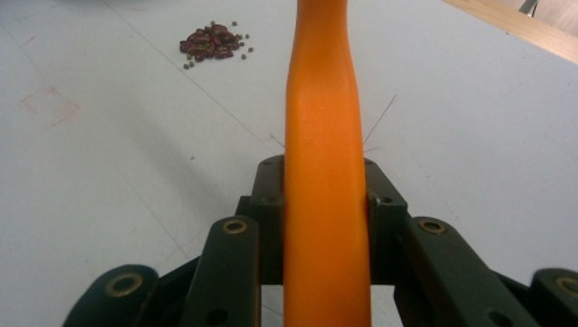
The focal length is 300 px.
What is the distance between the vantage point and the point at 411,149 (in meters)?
0.23

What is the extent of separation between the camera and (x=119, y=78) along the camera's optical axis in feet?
0.84

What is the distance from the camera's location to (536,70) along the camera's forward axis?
294 mm

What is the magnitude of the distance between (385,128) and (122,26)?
27.4 centimetres

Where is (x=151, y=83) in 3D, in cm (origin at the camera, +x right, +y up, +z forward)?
(-11.8, 7.0, 25.6)

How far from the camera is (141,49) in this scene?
0.28m

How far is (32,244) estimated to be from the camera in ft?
0.59

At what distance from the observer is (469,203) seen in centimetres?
21.1

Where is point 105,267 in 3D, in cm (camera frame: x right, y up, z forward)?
(-10.9, -6.2, 17.6)

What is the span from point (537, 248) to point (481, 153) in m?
0.08

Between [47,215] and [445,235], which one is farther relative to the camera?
[47,215]

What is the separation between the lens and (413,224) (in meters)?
0.07

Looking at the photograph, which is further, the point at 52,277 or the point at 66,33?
the point at 66,33

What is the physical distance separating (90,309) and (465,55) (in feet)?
1.17

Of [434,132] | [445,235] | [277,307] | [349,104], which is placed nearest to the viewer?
[445,235]

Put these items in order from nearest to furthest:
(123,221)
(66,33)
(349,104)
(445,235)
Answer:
(445,235)
(349,104)
(123,221)
(66,33)

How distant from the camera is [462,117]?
0.833 ft

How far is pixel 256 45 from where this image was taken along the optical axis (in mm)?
289

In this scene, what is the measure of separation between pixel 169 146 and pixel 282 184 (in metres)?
0.16

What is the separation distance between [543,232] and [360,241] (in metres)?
0.20

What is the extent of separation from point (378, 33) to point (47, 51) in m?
0.32

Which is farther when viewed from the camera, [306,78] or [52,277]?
[52,277]

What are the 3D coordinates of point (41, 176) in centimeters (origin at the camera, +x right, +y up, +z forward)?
(-17.2, -0.9, 20.5)
